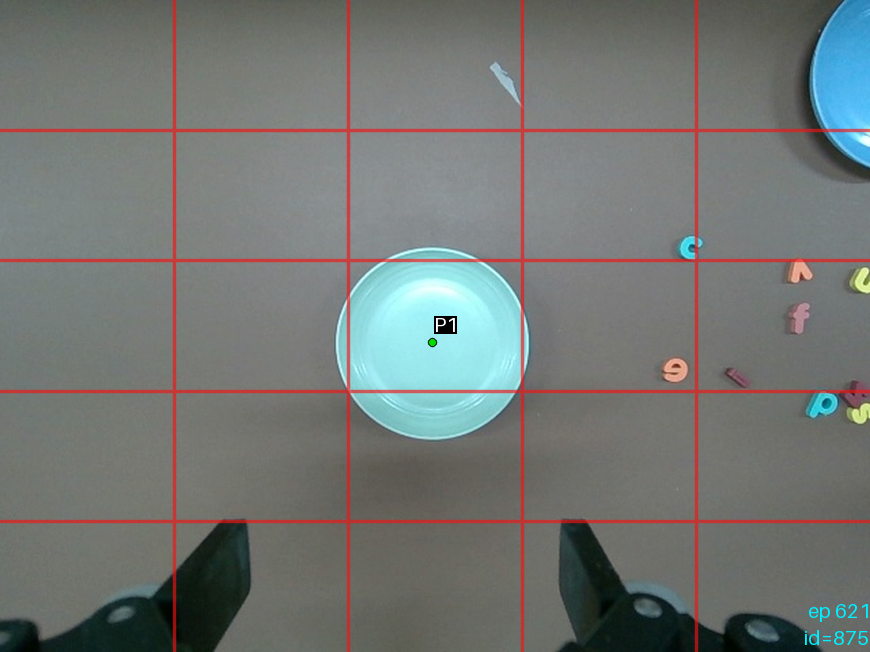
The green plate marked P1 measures 0.20 m across.
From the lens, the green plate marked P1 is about 0.56 m away.
